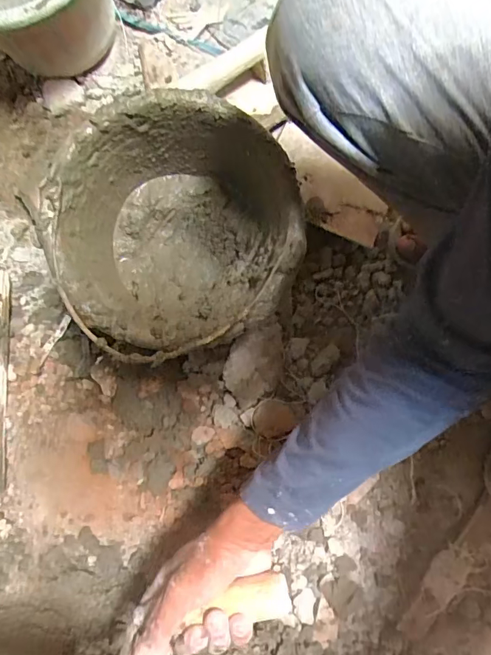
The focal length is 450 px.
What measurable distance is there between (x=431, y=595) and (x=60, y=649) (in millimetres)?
396

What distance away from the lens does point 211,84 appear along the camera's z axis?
1.945 feet

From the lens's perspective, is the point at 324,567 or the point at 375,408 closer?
the point at 375,408

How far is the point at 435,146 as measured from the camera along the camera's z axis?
325 millimetres

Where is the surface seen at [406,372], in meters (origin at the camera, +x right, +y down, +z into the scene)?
(0.124, 0.035, 0.347)

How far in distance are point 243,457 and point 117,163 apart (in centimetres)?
36.4

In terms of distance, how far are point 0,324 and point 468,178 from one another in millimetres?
518

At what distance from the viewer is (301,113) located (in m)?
0.33

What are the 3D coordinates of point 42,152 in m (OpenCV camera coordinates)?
(-0.298, -0.258, 0.661)

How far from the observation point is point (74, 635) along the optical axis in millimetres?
483

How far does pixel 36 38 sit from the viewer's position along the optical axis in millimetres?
583

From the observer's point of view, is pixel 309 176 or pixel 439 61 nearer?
pixel 439 61

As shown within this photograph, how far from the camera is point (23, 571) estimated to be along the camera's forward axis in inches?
20.42

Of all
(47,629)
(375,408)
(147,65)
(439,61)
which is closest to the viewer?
(439,61)

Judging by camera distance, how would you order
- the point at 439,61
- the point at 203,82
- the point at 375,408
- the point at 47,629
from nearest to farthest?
the point at 439,61, the point at 375,408, the point at 47,629, the point at 203,82

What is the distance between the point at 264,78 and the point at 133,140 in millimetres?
237

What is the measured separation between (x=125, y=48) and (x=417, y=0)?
562mm

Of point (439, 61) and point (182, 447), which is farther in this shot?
point (182, 447)

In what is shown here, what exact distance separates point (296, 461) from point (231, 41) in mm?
622

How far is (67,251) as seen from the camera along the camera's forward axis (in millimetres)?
430

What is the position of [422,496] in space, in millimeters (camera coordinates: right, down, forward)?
(204, 195, 521)

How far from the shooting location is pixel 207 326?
0.43 m

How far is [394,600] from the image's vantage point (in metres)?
0.50
